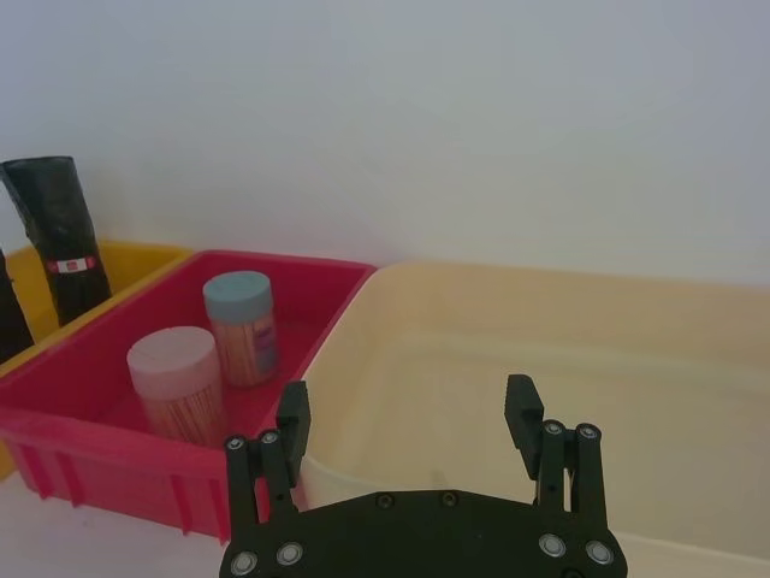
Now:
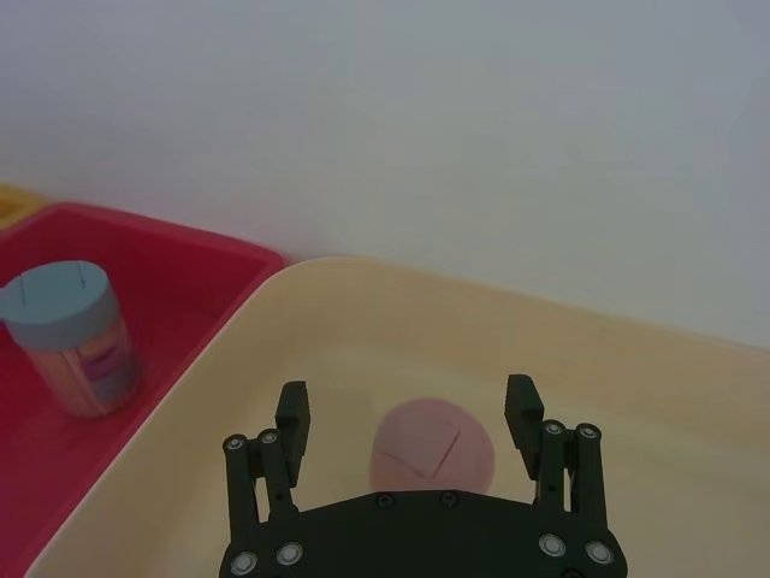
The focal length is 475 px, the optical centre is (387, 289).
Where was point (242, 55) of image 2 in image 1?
[351, 130]
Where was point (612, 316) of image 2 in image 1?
[614, 269]
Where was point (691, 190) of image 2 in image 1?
[644, 173]
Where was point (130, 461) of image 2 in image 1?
[322, 359]
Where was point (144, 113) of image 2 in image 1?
[276, 178]
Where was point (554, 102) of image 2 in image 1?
[552, 132]
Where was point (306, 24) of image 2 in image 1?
[395, 107]
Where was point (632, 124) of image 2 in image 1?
[600, 138]
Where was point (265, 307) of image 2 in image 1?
[372, 293]
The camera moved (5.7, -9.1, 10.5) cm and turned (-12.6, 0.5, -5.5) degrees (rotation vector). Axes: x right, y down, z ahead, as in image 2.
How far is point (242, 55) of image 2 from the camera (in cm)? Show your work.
Match in image 1: (351, 130)
Lens distortion: small
With the camera's turn undone = (351, 130) rotated by (12.6, -0.5, 5.5) degrees = (365, -1)
Disparity in x = 365 - 242 = 123 px
Pixels from centre = 365 - 387 = -22 px
Depth = (focal length * move right - pixels from centre * move ahead) / disparity = (475 * 5.7 - (-22) * 10.5) / 123 = (2707.5 - (-231)) / 123 = 2938.5 / 123 = 23.9 cm
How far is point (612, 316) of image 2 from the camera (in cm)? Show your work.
Match in image 1: (614, 269)
Lens distortion: small
With the camera's turn undone = (614, 269) rotated by (12.6, -0.5, 5.5) degrees = (621, 185)
Disparity in y = 185 - 316 = -131 px
Pixels from centre = 185 - 289 = -104 px
Depth = (focal length * move down - pixels from centre * move ahead) / disparity = (475 * (-9.1) - (-104) * 10.5) / (-131) = (-4322.5 - (-1092)) / (-131) = -3230.5 / (-131) = 24.7 cm
